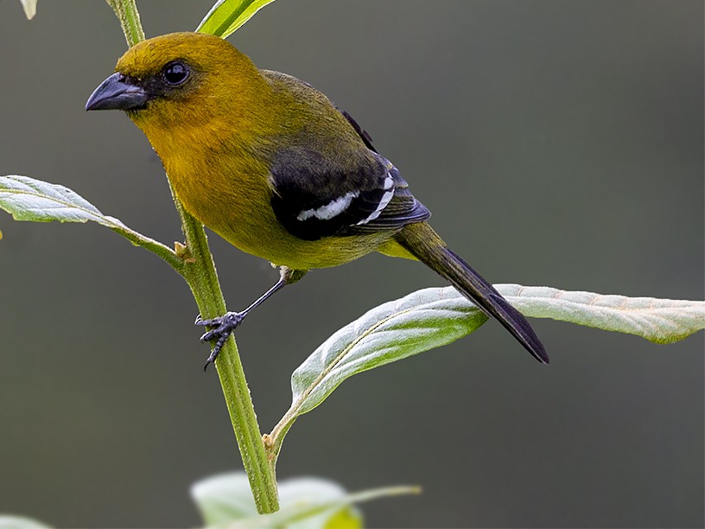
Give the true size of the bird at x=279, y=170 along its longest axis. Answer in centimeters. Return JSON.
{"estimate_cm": 13.8}
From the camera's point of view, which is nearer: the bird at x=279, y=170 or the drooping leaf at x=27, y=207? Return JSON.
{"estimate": "drooping leaf"}
